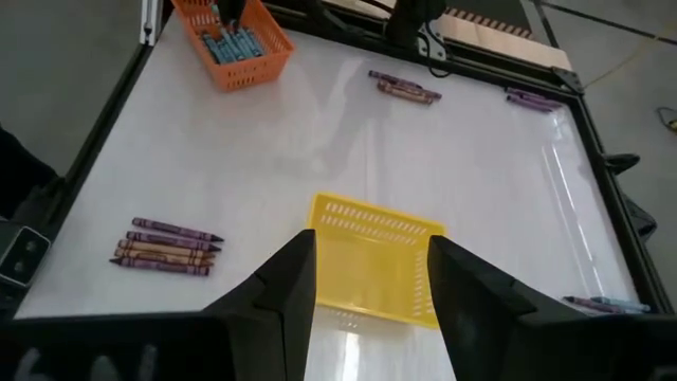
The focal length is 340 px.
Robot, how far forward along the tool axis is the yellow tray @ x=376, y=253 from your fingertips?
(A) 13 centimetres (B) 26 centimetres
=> B
